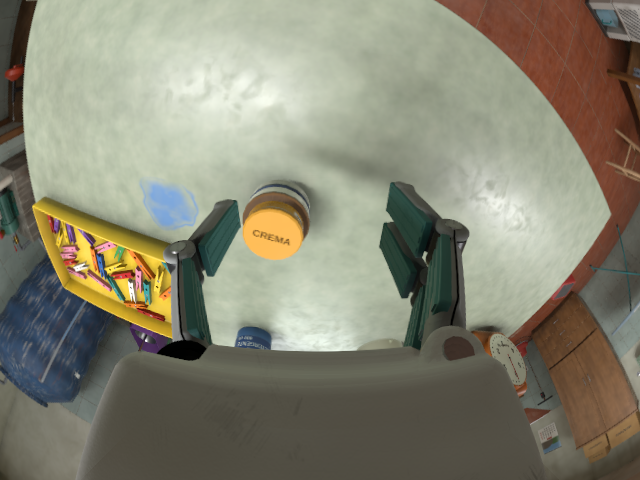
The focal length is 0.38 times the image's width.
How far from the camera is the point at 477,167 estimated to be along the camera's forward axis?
0.255 metres

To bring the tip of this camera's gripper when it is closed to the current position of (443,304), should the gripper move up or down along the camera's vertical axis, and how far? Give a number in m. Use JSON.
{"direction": "down", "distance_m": 0.025}

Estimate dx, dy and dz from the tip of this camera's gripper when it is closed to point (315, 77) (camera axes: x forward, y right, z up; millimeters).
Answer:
(72, 0, 153)

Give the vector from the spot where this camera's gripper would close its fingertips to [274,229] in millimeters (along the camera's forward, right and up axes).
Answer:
(100, -40, 1)

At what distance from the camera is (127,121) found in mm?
208

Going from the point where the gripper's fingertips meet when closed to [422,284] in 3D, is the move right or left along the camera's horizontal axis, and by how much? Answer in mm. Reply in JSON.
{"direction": "right", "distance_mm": 50}

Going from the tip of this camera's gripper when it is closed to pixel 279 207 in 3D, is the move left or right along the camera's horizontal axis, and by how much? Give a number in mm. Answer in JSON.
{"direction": "left", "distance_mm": 34}

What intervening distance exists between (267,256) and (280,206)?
2.25 inches

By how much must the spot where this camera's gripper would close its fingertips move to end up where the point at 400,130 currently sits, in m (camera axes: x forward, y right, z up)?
(0.104, 0.092, 0.110)

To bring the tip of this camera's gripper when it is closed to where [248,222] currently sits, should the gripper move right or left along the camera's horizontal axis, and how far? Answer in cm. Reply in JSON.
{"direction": "left", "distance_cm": 6.4}

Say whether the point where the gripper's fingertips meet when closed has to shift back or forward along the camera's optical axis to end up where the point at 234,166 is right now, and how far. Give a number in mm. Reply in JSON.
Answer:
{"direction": "forward", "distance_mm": 126}

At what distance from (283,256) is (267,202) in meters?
0.059

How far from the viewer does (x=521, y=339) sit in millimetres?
2379

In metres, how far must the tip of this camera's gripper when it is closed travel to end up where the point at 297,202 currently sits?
0.116

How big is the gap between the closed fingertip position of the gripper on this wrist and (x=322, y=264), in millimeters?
219

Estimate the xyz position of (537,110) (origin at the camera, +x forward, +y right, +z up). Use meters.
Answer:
(0.198, 0.295, 0.175)

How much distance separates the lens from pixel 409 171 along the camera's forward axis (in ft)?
0.862

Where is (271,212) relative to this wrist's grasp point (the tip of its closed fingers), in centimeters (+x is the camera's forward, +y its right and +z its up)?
(8.9, -4.0, 1.7)

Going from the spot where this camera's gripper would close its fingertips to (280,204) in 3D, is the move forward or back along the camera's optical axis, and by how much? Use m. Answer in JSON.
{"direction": "forward", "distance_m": 0.101}

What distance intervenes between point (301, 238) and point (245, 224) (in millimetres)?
57
